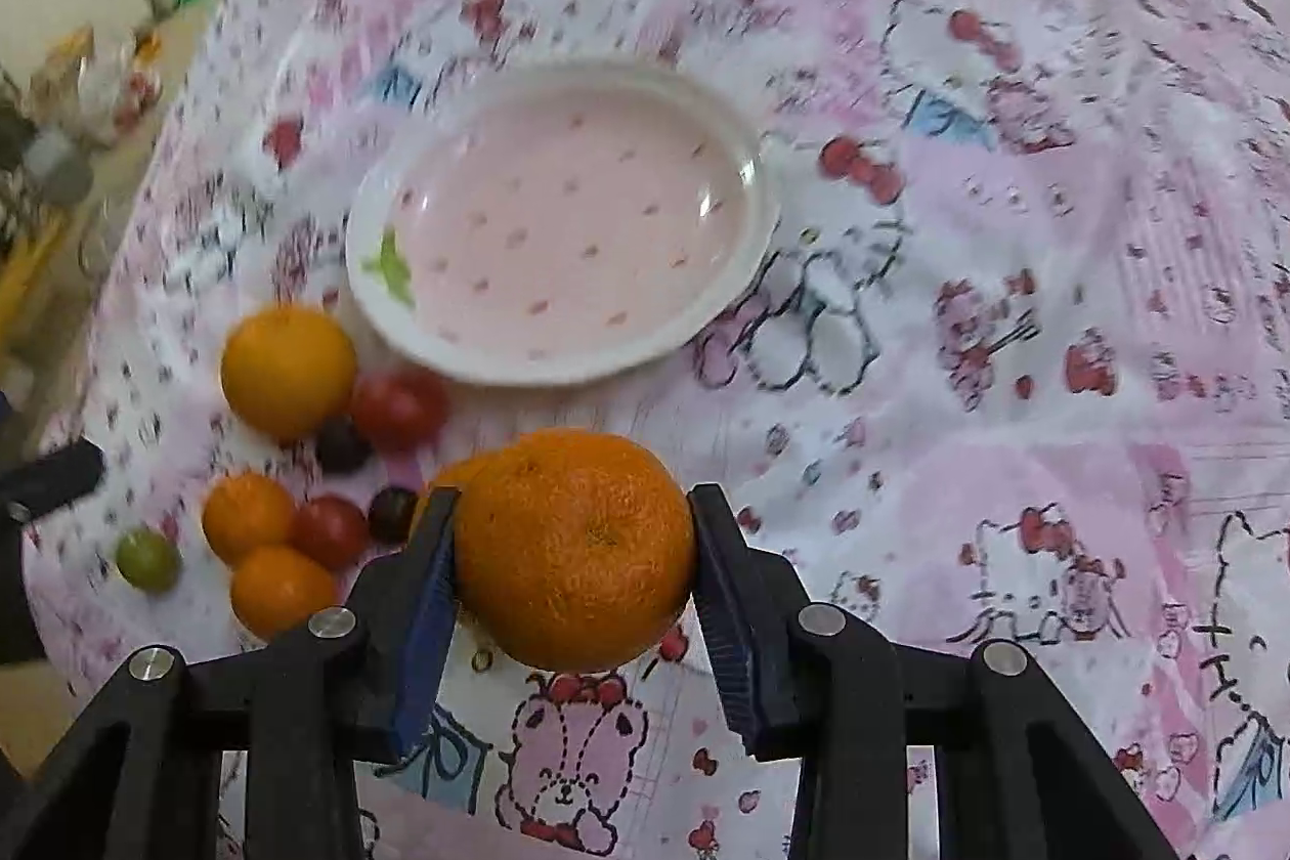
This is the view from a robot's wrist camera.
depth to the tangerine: 4 in
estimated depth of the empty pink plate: 12 in
